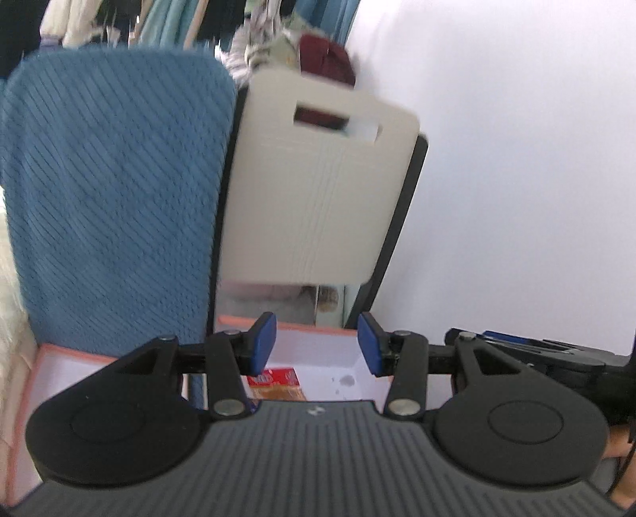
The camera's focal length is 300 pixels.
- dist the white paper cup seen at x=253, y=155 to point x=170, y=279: not in the image
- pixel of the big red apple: can't see any big red apple
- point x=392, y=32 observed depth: 83 centimetres
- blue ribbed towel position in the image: x=115, y=199
